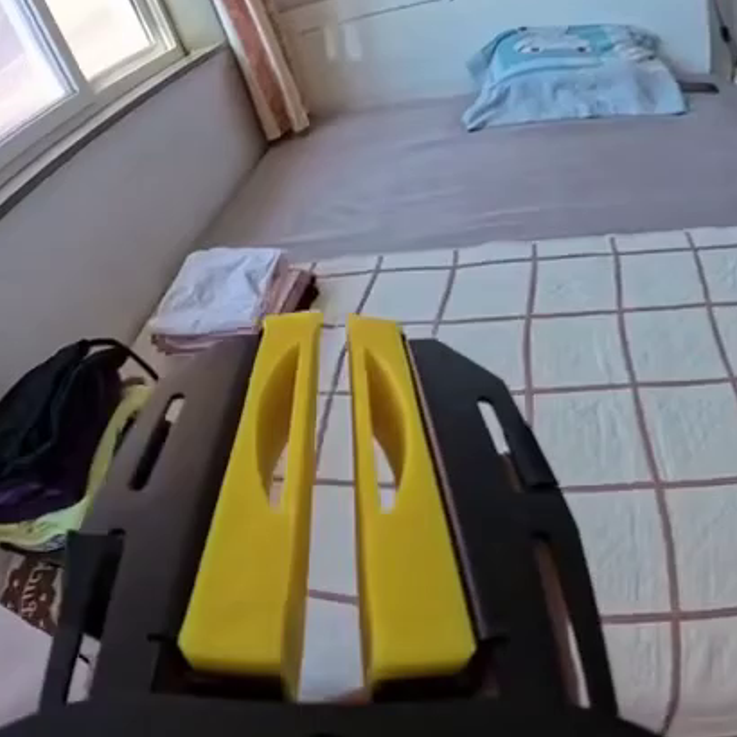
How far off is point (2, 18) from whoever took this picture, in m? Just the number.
1.042

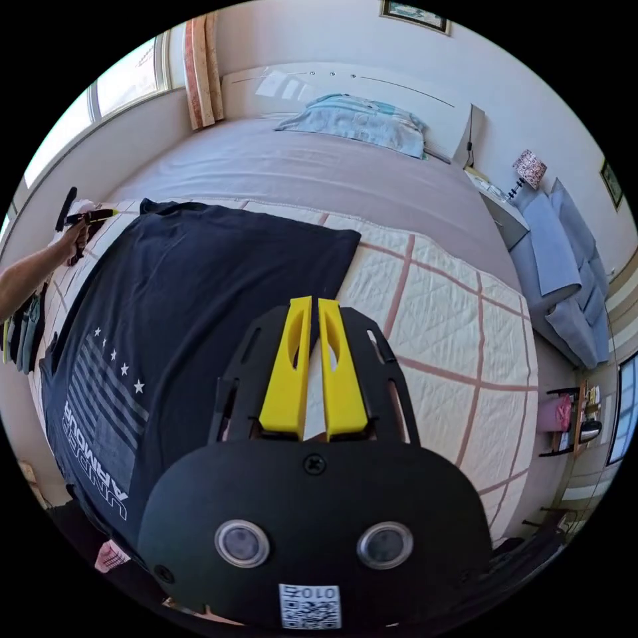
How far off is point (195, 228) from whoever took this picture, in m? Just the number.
0.314

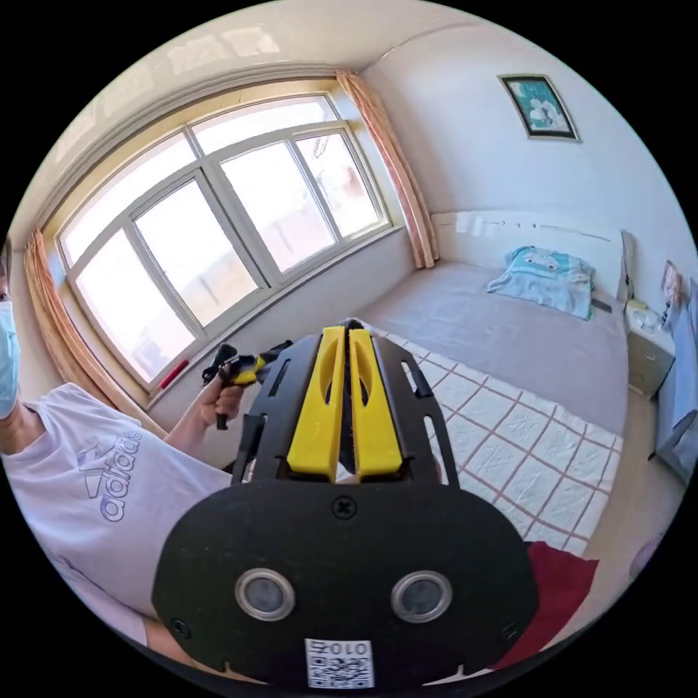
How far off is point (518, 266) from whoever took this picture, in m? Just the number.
1.206

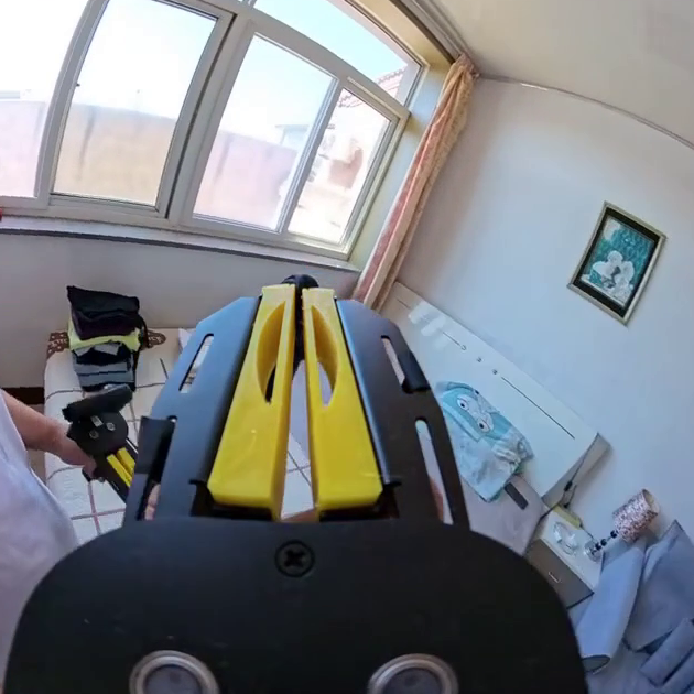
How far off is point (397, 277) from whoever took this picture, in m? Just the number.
2.593

